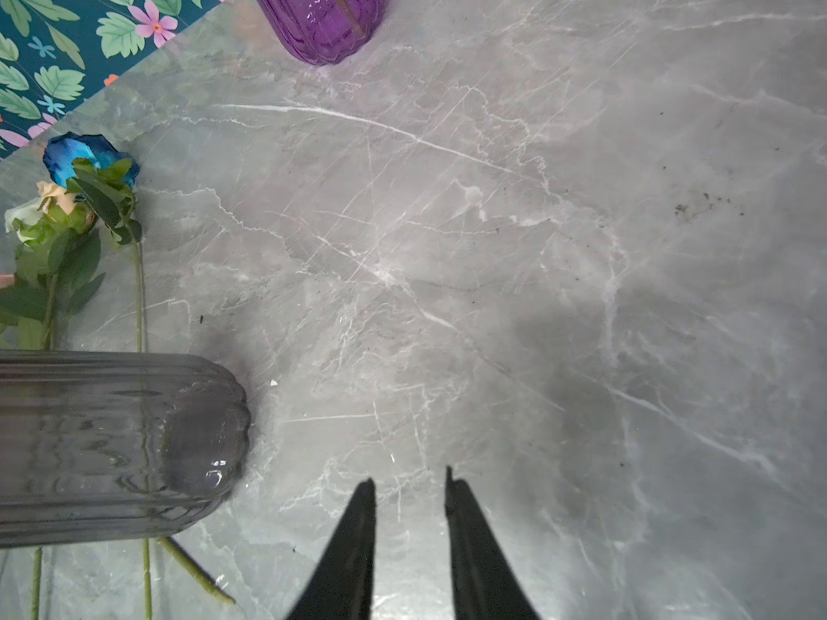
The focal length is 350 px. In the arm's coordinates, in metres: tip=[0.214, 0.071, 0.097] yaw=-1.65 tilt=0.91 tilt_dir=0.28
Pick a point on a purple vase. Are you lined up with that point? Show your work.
Purple vase: at (322, 29)
Where the gripper would land if lowered straight down: (482, 471)
Offset right in the image ≈ -0.102 m
Offset up in the image ≈ 0.319 m
Image right, in the arm's axes = (cos(yaw), sin(yaw)) = (cos(-1.65), sin(-1.65)) = (-0.079, -0.997)
Image up, in the arm's axes = (-sin(yaw), cos(yaw)) = (0.997, -0.079)
Move = offset right · image right + offset up · image up = -0.102 · (-0.079, -0.997) + 0.319 · (0.997, -0.079) = (0.326, 0.076) m
Goal = tip + move = (0.214, 0.071) + (0.326, 0.076) = (0.540, 0.147) m
Length of the move = √(0.326² + 0.076²) = 0.335 m
Lined up (within 0.02 m)? 0.335 ≥ 0.02, so no
